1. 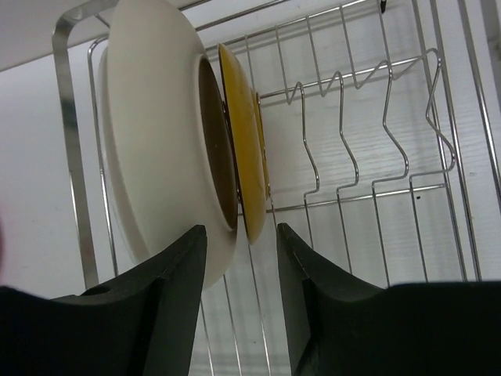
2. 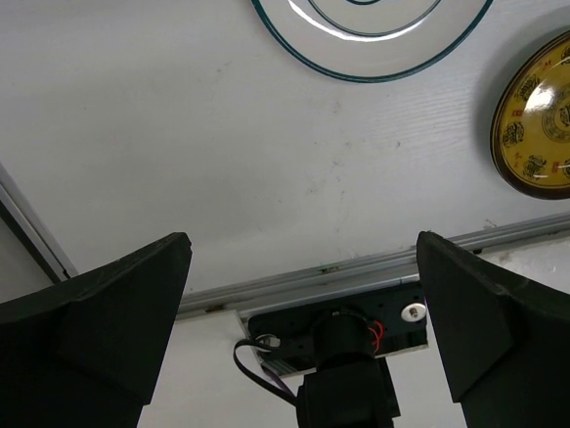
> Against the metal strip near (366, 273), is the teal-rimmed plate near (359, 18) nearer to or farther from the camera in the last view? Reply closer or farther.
Closer
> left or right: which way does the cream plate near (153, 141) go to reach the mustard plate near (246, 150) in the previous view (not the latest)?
Right
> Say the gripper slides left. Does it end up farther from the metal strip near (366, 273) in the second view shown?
Yes
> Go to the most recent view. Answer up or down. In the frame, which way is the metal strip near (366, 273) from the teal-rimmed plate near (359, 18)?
Down
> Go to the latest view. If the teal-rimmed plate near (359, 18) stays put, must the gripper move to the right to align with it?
Yes
